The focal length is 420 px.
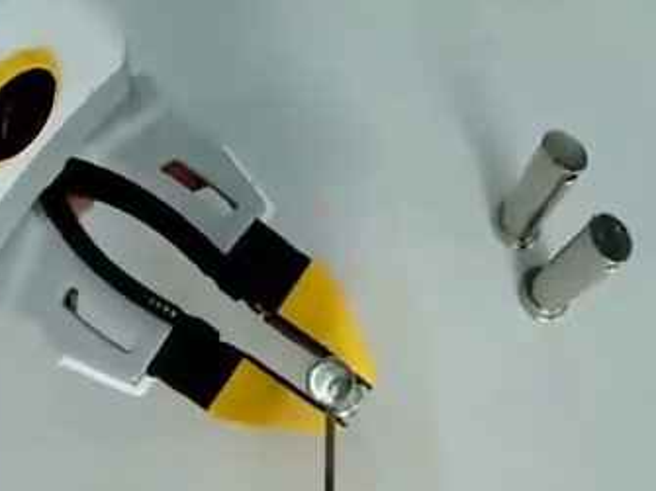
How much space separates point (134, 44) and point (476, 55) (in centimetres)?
26.2

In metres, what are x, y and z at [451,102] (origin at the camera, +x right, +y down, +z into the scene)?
(0.073, -0.087, 0.230)

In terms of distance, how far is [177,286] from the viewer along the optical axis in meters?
0.193

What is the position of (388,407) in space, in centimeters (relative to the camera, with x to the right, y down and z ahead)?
(2.6, 6.7, 16.2)

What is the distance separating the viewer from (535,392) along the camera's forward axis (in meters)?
0.159

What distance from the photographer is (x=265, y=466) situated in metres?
0.155

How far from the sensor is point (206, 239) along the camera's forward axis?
120mm

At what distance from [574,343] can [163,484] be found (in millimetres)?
202

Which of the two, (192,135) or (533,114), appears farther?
(533,114)

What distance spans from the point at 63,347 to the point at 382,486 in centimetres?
13.2

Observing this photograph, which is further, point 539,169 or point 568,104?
point 568,104

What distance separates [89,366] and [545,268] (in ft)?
0.583

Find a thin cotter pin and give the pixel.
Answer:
(328, 456)

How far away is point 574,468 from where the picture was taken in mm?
142

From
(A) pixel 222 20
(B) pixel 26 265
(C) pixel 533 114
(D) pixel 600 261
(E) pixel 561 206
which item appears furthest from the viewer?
(A) pixel 222 20

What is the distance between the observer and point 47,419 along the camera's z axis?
0.552 ft

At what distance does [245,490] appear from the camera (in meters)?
0.151

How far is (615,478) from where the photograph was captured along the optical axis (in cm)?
13.7
